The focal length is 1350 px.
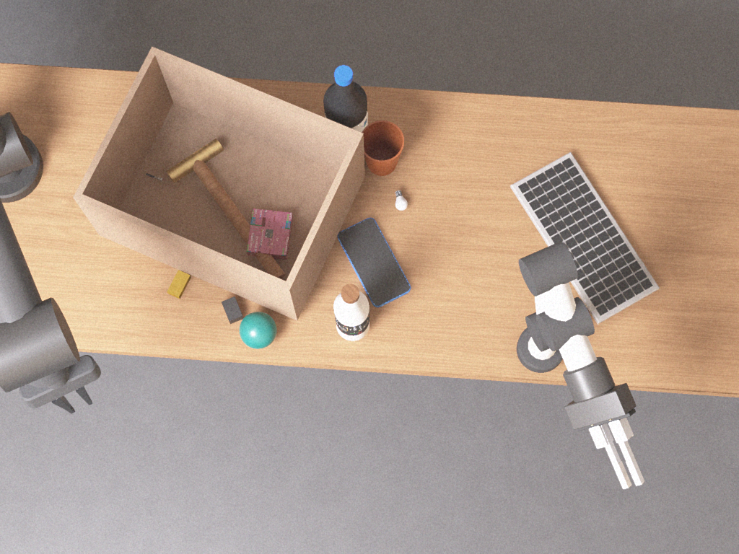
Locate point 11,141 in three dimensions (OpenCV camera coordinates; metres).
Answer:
(-0.628, -0.238, 2.374)

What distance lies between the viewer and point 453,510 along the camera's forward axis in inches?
122.02

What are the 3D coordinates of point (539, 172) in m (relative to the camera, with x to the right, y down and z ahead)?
(0.313, -0.192, 2.495)

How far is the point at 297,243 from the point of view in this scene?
2475 mm

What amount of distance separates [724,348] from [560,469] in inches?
31.23

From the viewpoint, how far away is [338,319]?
2.307m

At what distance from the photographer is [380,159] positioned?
8.251 feet

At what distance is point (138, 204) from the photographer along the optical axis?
2497 millimetres

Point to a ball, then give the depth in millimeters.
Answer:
[258,330], 2369 millimeters

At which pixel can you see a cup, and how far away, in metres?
(382, 146), 2.514 metres

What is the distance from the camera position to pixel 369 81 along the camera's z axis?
3376 millimetres

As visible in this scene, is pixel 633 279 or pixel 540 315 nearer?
pixel 540 315

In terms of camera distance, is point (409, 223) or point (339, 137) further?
point (409, 223)

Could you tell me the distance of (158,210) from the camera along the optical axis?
2.494 m

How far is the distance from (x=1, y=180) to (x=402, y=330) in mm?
778

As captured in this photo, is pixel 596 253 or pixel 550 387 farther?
pixel 550 387

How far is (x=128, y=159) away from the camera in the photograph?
2.432 metres

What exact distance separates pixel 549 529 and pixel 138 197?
1.252 meters

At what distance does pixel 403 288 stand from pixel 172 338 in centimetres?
42.5
